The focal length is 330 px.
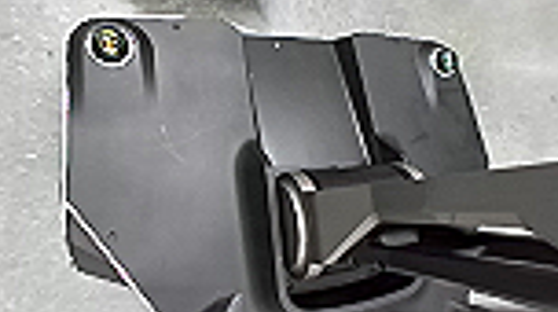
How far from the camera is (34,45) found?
67.0 cm

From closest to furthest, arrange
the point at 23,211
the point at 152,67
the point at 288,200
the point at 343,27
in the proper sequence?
the point at 288,200, the point at 152,67, the point at 23,211, the point at 343,27

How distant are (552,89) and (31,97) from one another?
5.041ft

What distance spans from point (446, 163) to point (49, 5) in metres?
0.820

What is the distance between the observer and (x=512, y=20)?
1146 millimetres

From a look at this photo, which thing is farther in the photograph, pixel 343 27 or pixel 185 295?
pixel 343 27

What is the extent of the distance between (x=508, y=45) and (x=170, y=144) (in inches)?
47.50

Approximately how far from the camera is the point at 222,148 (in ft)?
1.418

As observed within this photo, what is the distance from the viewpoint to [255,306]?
0.381 m

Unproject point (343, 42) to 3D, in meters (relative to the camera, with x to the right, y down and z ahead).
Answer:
(0.114, -0.202, 0.591)

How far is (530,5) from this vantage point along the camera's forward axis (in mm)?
1190

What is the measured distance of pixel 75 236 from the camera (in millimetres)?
376

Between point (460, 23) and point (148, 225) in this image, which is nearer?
point (148, 225)

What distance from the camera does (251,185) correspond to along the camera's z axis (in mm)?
422

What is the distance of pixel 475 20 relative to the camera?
1.088 m

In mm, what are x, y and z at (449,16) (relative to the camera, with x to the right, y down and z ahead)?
(543, -444, 1054)

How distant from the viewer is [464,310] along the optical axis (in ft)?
1.372

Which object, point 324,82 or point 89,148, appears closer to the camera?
point 89,148

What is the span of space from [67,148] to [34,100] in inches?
14.50

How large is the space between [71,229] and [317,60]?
17.48 inches

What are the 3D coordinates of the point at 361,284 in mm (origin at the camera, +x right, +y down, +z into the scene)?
(114, 178, 454)

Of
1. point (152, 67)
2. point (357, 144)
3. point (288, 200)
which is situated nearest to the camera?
point (288, 200)

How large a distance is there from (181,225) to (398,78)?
423 millimetres
